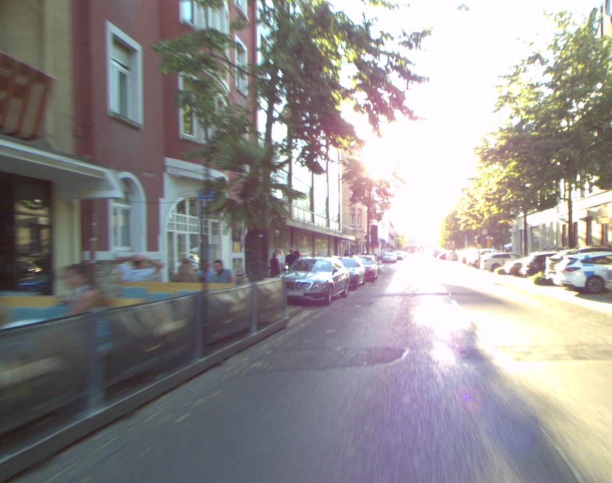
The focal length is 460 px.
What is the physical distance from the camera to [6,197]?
441 inches

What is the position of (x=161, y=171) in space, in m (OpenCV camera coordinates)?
(-3.95, -2.01, 15.08)

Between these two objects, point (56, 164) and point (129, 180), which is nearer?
point (56, 164)

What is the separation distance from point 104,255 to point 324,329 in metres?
5.75

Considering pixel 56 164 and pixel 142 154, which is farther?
pixel 142 154

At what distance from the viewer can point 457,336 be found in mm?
8656

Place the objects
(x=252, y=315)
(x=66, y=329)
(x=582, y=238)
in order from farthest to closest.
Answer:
(x=582, y=238)
(x=252, y=315)
(x=66, y=329)

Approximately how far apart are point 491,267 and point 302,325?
26831 mm

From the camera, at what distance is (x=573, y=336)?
8.08m

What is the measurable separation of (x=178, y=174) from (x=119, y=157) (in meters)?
2.57

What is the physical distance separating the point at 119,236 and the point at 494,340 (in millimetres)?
10300

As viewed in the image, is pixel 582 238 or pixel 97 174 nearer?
pixel 97 174

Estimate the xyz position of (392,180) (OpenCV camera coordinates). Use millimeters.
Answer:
(6513, -4369, 32889)

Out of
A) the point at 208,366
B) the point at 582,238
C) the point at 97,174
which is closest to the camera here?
the point at 208,366

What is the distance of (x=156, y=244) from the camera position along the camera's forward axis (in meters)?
14.7

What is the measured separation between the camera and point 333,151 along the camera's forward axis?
34.4 ft

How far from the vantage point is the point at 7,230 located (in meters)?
10.2

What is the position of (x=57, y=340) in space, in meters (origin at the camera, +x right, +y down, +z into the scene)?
(-2.16, 0.92, 4.84)

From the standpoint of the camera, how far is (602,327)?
347 inches

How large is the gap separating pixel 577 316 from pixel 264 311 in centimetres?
779

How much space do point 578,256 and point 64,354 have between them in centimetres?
1653

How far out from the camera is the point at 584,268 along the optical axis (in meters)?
14.3

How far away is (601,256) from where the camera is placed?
14.3 meters
